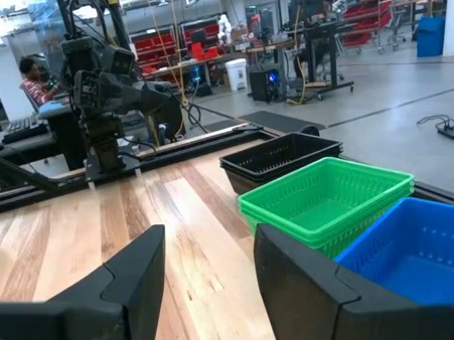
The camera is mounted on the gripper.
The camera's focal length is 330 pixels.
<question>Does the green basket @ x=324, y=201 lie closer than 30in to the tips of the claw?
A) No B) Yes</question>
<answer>B</answer>
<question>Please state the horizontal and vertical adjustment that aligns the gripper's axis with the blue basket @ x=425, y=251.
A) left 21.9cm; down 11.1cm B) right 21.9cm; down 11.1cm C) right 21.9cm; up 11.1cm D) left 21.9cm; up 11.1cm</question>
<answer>B</answer>
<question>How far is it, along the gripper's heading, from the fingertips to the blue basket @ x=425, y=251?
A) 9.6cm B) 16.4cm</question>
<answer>B</answer>
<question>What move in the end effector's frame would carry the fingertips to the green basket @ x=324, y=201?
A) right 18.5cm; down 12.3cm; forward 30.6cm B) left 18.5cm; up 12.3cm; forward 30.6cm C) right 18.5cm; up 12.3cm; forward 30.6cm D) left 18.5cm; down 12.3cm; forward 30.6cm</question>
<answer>A</answer>
